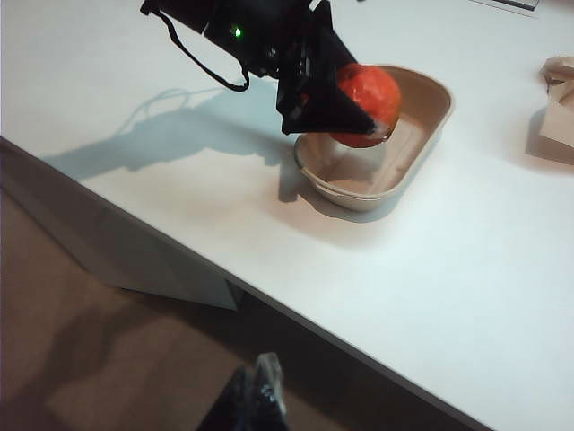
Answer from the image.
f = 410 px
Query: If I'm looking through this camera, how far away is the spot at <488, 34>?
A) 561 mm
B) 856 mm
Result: A)
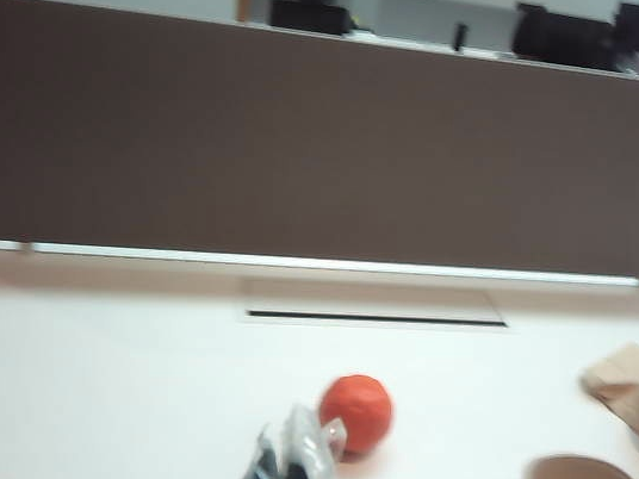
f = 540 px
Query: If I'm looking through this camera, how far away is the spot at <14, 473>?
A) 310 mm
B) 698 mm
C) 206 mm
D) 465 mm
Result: D)
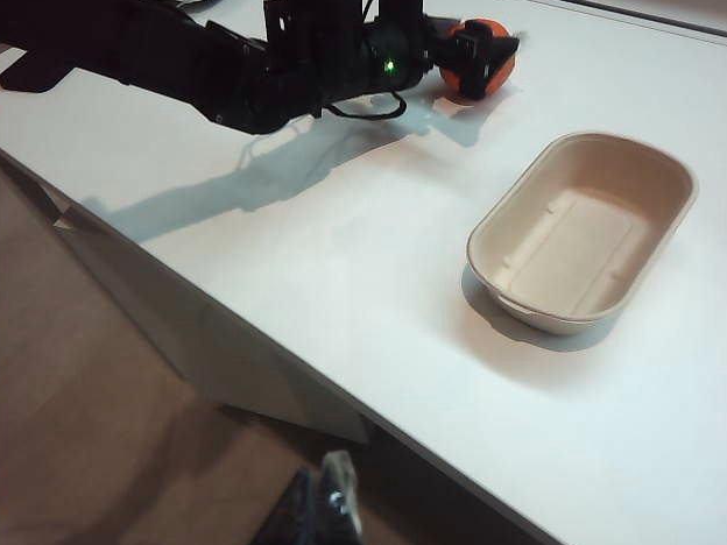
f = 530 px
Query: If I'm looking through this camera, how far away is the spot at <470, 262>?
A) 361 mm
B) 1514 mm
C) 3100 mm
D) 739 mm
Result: A)
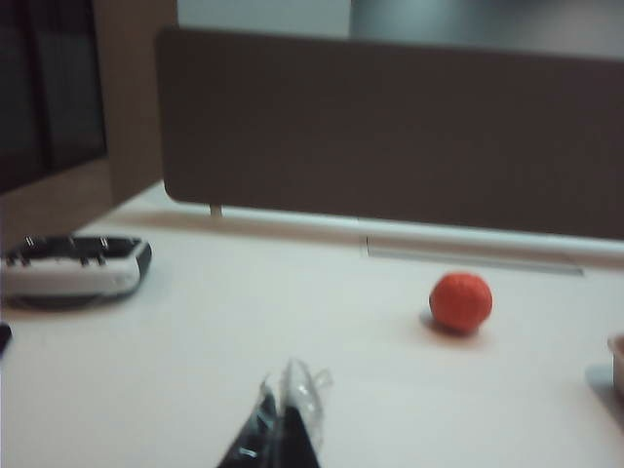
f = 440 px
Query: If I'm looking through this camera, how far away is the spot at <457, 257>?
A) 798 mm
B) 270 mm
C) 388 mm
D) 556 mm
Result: A)
